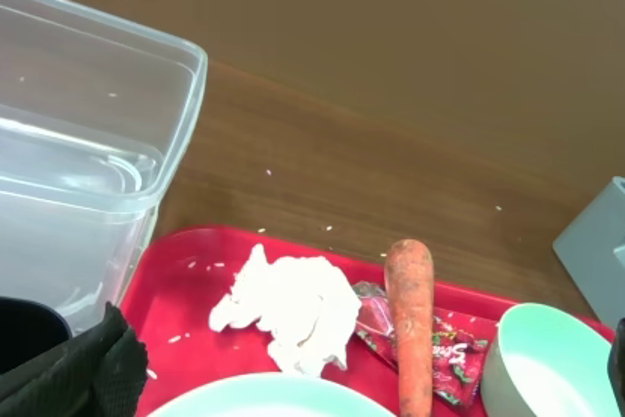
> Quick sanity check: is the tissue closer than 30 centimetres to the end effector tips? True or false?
true
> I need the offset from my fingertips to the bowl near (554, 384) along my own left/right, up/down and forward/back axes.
right: 13.0 centimetres, then down: 22.5 centimetres, then forward: 18.0 centimetres
